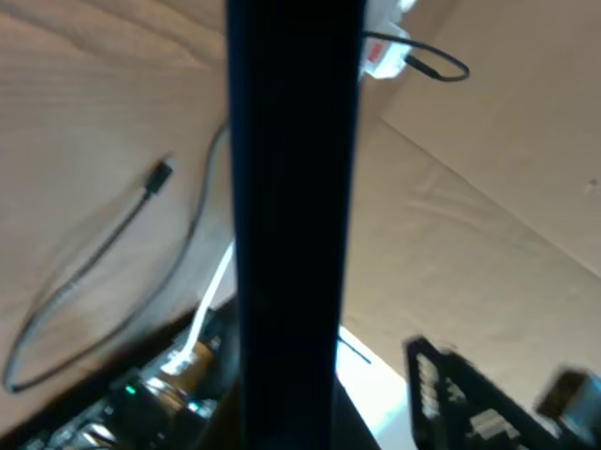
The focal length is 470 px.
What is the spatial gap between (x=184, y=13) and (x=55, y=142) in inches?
3.82

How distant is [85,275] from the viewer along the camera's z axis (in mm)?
352

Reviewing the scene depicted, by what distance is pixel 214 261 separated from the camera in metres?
0.62

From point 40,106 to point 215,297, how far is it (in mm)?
585

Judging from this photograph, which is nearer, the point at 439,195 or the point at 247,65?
the point at 247,65

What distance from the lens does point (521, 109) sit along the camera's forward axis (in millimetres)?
811

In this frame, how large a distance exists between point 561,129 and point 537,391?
1.602ft

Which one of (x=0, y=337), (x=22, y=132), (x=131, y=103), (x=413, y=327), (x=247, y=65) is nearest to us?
(x=247, y=65)

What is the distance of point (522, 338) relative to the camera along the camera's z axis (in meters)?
0.88

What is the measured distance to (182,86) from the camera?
0.29 meters

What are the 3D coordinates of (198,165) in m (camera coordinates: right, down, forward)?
(-0.085, -0.050, 0.387)

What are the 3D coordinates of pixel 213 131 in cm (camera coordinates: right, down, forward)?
(-7.0, -7.5, 37.0)

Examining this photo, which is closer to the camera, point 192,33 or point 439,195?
point 192,33

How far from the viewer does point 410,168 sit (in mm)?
921

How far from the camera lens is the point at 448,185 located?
89.5 centimetres

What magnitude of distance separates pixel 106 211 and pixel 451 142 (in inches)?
27.97

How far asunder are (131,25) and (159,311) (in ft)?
1.34

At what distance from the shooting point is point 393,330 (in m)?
1.00

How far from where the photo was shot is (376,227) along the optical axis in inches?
38.35

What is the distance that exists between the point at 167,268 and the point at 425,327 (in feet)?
2.11

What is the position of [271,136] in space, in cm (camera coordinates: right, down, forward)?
(-0.3, -0.9, 4.7)

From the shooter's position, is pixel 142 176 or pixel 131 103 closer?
pixel 131 103

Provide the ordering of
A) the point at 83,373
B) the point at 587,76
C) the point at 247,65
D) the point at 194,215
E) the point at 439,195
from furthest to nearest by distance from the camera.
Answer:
1. the point at 439,195
2. the point at 587,76
3. the point at 83,373
4. the point at 194,215
5. the point at 247,65
